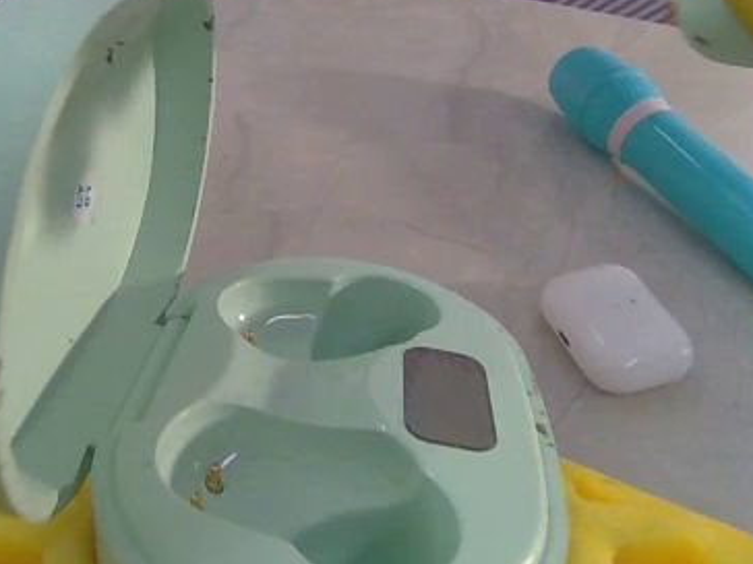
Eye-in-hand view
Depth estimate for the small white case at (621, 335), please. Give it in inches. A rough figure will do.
Maybe 12 inches.

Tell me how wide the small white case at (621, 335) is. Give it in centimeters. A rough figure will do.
6 centimeters

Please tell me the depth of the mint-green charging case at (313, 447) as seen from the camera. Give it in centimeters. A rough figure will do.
7 centimeters or so.

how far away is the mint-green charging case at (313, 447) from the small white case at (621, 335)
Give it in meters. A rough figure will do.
About 0.27 meters.

